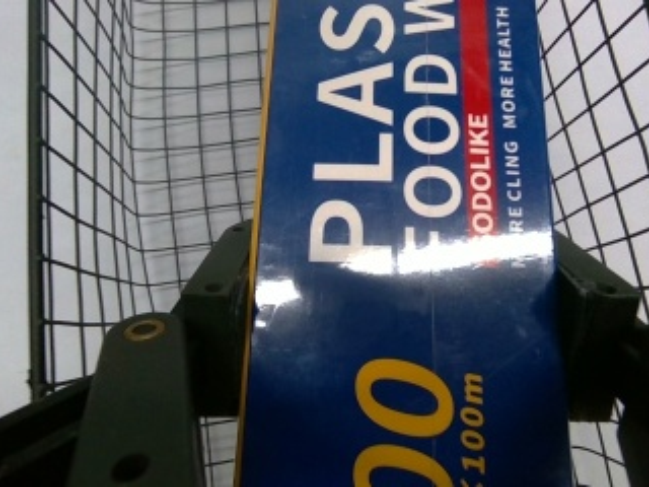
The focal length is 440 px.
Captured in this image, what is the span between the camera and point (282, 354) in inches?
2.85

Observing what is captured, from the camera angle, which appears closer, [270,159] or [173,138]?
[270,159]

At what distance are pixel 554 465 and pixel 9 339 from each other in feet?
0.64

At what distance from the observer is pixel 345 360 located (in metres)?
0.07

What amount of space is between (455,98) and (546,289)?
38mm

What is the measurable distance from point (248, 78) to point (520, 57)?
138 millimetres

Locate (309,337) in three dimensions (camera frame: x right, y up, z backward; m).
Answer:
(-0.002, -0.016, -0.073)

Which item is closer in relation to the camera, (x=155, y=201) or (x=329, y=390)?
(x=329, y=390)

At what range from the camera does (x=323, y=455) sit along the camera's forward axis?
0.228 ft

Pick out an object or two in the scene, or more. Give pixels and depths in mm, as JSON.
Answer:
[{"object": "long blue plastic-wrap box", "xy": [410, 244], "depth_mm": 75}]

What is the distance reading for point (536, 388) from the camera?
0.07 metres

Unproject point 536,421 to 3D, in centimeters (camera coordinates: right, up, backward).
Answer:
(3.3, -2.8, -6.7)

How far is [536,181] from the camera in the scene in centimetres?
7.6

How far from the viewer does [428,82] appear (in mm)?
81

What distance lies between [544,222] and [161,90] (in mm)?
175

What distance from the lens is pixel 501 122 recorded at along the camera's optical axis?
0.08 metres

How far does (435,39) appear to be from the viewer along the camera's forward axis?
3.27 inches
